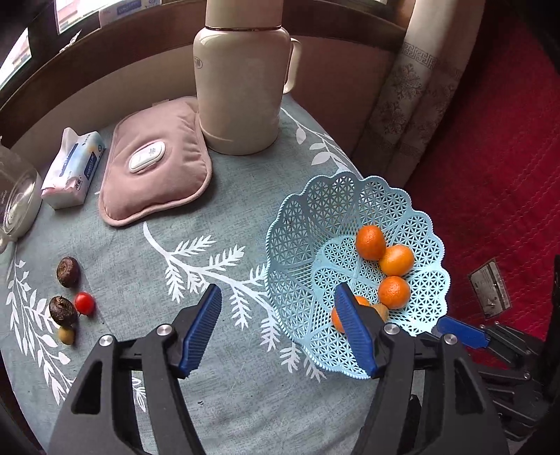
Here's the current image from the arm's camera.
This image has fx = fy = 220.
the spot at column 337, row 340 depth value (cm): 19
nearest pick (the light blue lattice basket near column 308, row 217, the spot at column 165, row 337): spot at column 165, row 337
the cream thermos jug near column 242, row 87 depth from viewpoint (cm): 21
